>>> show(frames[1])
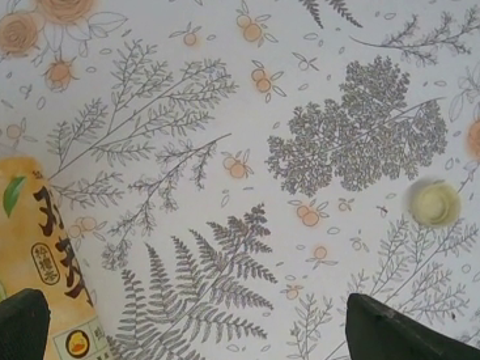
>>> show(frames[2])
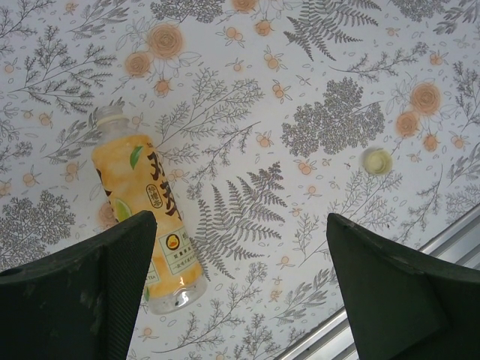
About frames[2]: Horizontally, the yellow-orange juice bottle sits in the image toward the left.
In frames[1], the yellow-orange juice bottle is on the left.
